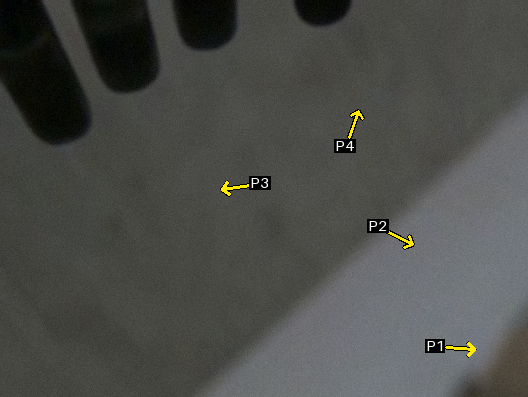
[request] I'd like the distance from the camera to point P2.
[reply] Point P2 sits about 611 millimetres away.
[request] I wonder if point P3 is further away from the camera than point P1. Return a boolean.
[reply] True
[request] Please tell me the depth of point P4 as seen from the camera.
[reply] Looks like 712 millimetres.
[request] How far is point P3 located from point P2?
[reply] 168 millimetres or so.
